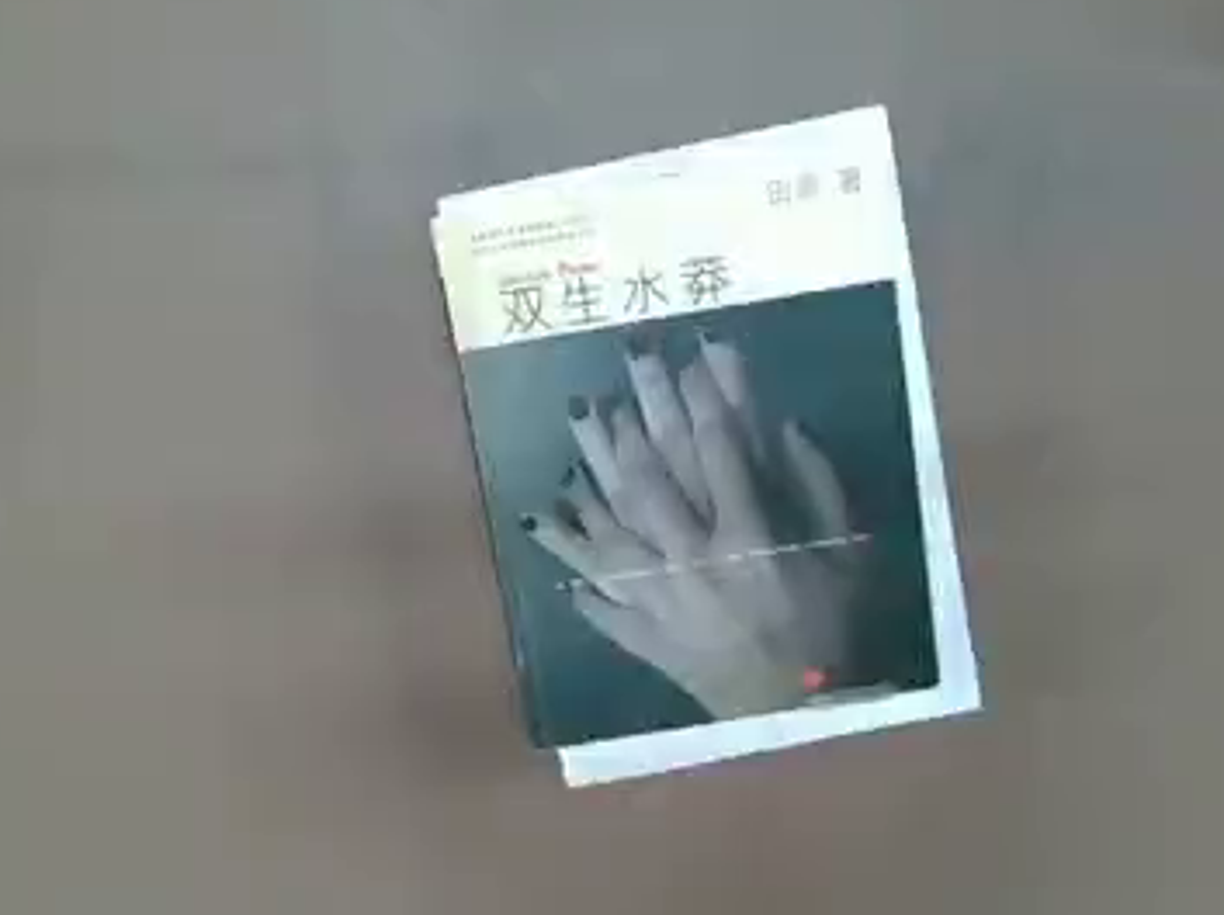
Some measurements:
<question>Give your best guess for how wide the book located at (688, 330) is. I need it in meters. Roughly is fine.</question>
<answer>0.18 meters</answer>
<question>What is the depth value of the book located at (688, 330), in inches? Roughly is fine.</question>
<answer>20 inches</answer>
